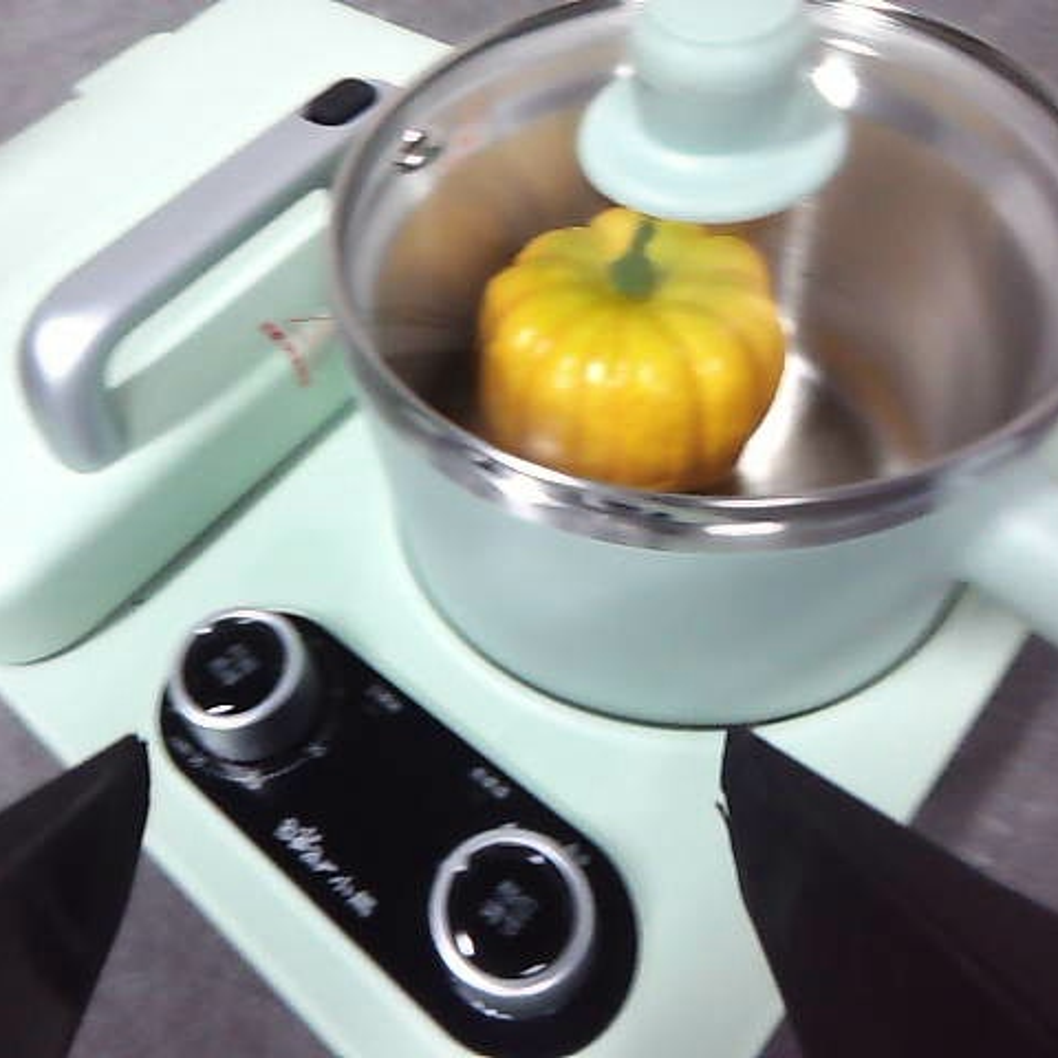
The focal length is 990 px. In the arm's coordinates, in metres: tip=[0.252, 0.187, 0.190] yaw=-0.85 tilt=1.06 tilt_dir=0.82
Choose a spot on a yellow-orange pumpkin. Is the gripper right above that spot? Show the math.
Yellow-orange pumpkin: at (633, 349)
Going straight down, the gripper lands at: (513, 974)
Offset right in the picture ≈ 0.039 m
Offset up in the picture ≈ 0.131 m
Picture right, in the arm's axes = (cos(yaw), sin(yaw)) = (cos(-0.85), sin(-0.85)) = (0.660, -0.751)
Picture up, in the arm's axes = (-sin(yaw), cos(yaw)) = (0.751, 0.660)
Move = offset right · picture right + offset up · picture up = 0.039 · (0.660, -0.751) + 0.131 · (0.751, 0.660) = (0.124, 0.057) m
Goal = tip + move = (0.252, 0.187) + (0.124, 0.057) = (0.376, 0.244) m
Distance to move = √(0.124² + 0.057²) = 0.136 m
Lined up (within 0.02 m)? 0.136 ≥ 0.02, so no
